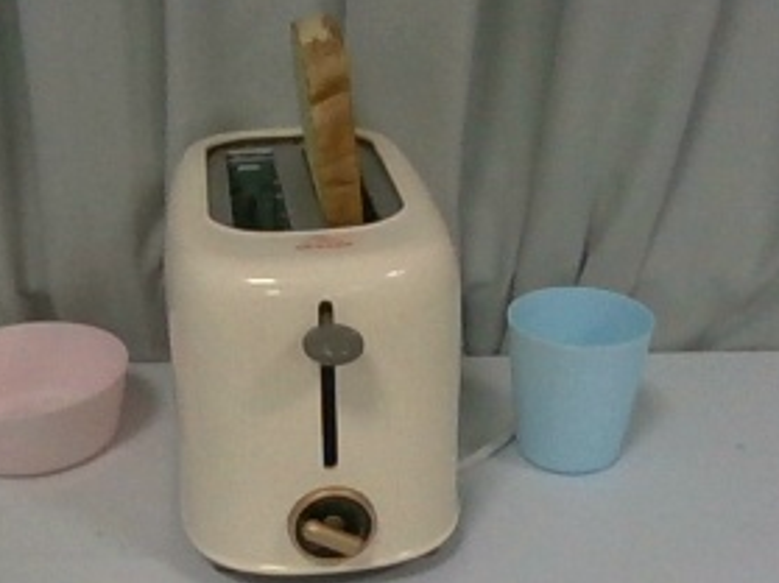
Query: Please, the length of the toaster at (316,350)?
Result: Best guess, 7.2 inches.
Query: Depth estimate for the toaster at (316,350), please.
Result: I'd estimate 17.4 inches.
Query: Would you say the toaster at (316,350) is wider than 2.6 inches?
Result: yes
